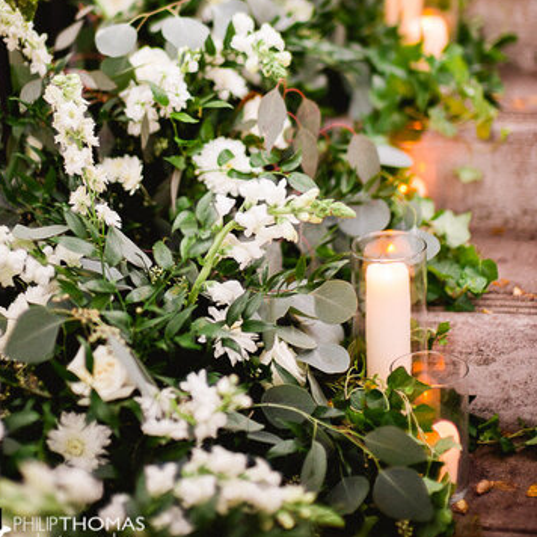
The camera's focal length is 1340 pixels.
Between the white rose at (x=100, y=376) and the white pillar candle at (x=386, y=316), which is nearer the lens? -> The white rose.
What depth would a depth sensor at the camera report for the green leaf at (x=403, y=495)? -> 1.51m.
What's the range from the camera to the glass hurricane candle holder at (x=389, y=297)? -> 1.72m.
